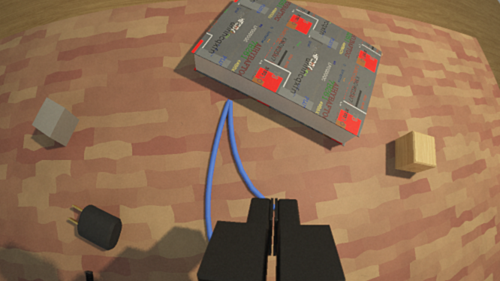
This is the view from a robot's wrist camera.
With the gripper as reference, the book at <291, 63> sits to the right.
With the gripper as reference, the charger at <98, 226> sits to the left.
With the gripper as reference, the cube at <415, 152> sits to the right.
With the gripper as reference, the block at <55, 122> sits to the left.
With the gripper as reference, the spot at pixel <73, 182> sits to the left.
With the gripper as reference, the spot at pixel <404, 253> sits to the right.
